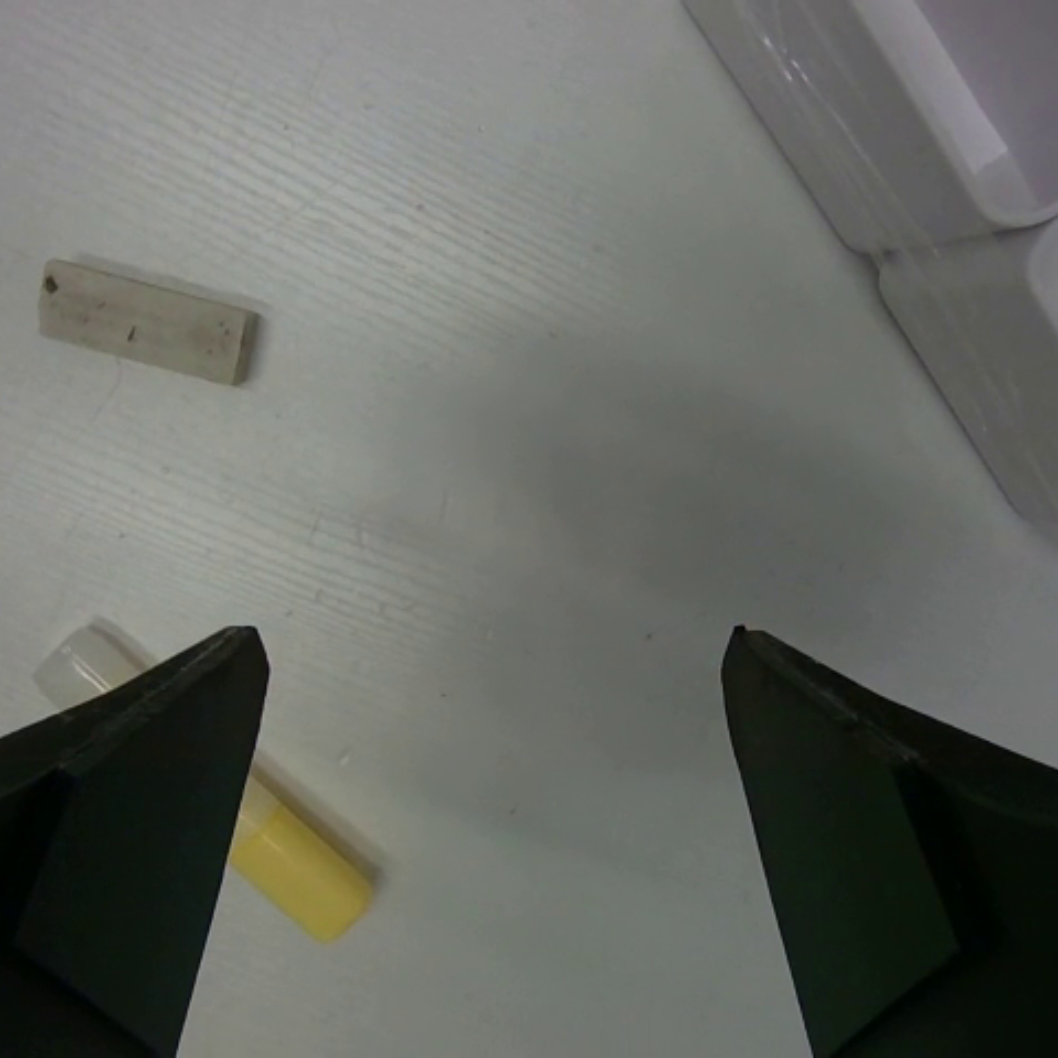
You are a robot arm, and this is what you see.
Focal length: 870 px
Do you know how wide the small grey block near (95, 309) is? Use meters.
0.021 meters
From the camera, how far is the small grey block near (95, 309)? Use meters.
0.225 meters
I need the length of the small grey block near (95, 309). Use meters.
0.056 meters
